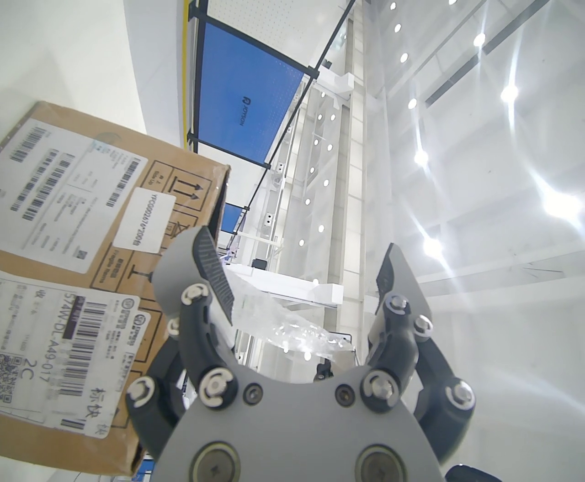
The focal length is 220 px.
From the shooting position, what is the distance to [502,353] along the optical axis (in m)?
3.104

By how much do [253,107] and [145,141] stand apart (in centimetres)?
262.4

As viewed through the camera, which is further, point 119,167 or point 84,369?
point 119,167

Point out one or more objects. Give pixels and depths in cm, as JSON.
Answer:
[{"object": "box", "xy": [92, 229], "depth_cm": 13.1}]

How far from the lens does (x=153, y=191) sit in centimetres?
15.9

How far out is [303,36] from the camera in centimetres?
173.4

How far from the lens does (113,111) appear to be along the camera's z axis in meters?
0.254

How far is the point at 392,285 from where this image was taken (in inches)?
3.91

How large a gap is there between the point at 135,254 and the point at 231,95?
8.863 ft

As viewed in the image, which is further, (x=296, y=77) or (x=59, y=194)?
(x=296, y=77)

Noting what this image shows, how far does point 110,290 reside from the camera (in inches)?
4.91

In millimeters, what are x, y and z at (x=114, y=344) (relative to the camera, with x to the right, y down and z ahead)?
(-105, 59, 118)

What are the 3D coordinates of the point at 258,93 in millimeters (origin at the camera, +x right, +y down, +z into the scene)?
(-420, -1522, 2206)

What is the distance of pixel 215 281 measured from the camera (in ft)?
0.323

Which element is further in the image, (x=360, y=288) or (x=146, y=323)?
(x=360, y=288)

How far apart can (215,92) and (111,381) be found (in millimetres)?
2810

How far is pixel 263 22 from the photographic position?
65.68 inches

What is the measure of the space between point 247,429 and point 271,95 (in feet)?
8.785
